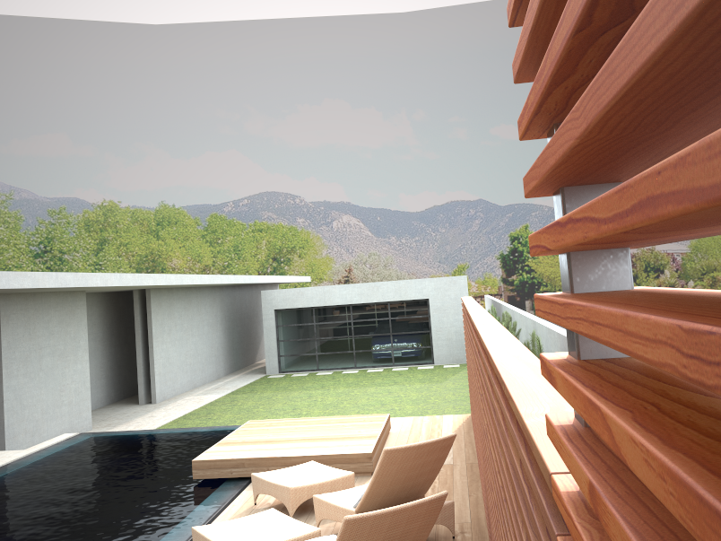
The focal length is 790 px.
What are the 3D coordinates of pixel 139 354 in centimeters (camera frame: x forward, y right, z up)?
(2067, -578, -220)

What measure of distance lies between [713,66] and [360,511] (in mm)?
6170

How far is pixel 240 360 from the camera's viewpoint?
1140 inches

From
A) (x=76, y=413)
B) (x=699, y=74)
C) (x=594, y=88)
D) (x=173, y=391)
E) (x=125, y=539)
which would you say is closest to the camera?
(x=699, y=74)

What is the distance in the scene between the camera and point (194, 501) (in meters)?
8.03

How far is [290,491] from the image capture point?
7142 mm

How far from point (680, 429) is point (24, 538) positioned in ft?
25.2

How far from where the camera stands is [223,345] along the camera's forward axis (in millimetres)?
26937

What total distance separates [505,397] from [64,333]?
1493 cm

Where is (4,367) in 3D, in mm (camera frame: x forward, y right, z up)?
(13706, -6209, -1686)

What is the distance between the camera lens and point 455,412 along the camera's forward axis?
52.7 feet

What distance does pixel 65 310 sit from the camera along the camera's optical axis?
1600 cm

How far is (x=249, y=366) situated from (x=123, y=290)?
10.0 meters

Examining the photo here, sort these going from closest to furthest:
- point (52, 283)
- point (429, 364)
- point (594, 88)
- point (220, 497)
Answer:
1. point (594, 88)
2. point (220, 497)
3. point (52, 283)
4. point (429, 364)

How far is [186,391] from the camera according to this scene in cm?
2295

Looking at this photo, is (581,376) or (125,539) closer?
(581,376)

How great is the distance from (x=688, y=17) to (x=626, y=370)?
2.02 ft

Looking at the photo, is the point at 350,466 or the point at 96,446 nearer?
the point at 350,466

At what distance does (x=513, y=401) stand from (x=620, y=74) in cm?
143

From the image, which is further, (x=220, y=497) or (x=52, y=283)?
(x=52, y=283)

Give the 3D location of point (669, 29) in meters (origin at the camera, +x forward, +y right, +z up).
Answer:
(0.39, 0.15, 0.12)

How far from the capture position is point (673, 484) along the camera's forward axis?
472 millimetres

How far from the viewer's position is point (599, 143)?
699 millimetres
